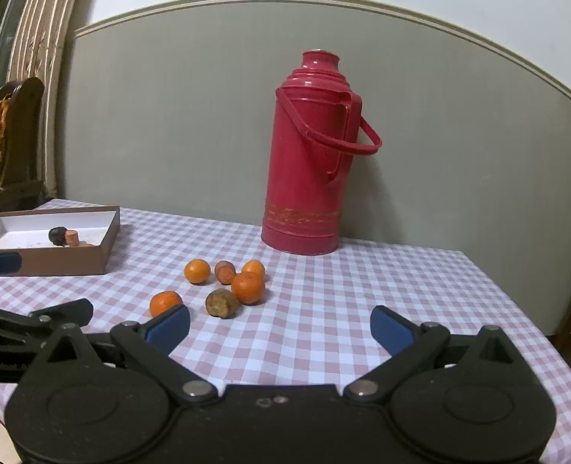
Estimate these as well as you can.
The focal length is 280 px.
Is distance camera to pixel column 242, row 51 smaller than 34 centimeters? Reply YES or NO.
NO
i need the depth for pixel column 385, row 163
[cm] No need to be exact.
It's roughly 58 centimeters from the lens.
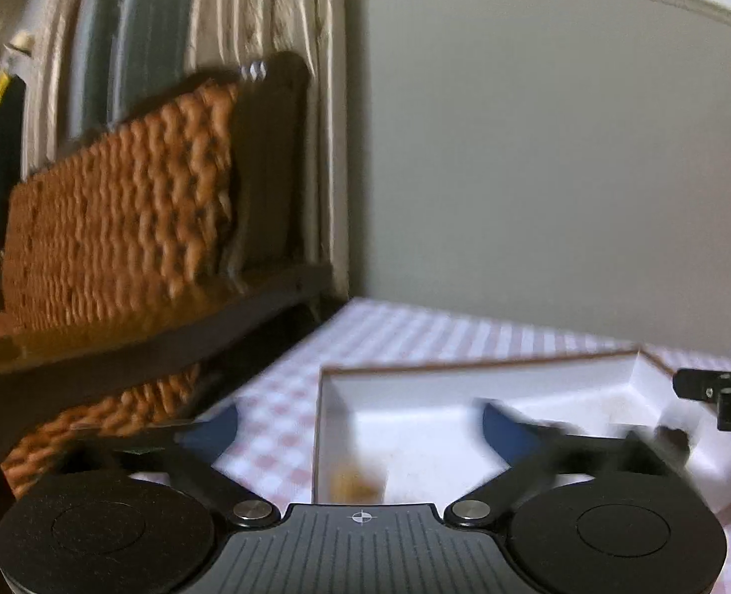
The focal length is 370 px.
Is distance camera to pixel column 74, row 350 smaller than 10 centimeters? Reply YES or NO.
NO
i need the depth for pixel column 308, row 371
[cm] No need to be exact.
It's roughly 37 centimeters from the lens.
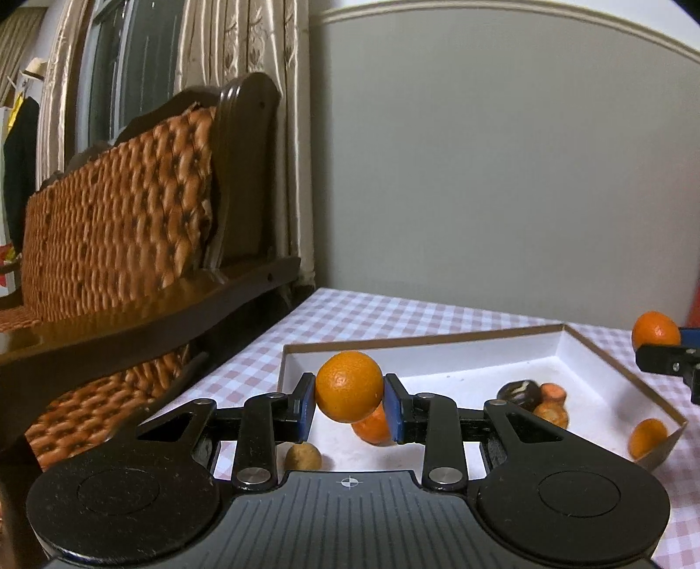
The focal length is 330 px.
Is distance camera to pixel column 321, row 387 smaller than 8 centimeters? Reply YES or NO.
NO
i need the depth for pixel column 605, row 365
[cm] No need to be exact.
It's roughly 26 centimeters from the lens.
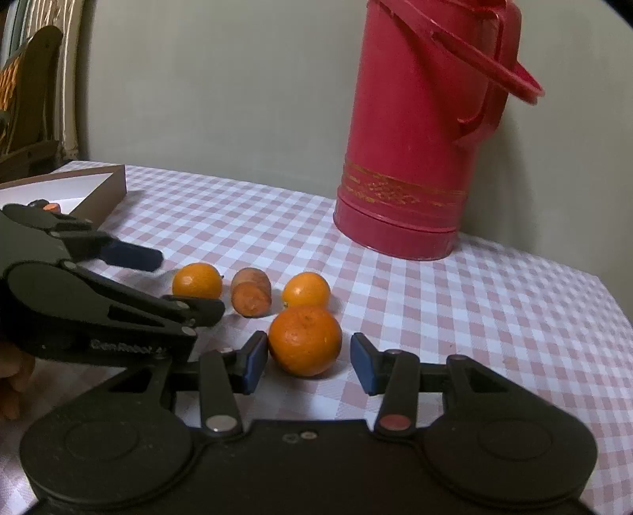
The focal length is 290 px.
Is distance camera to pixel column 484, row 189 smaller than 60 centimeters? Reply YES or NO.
YES
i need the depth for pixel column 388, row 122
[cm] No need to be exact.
It's roughly 24 centimeters from the lens.
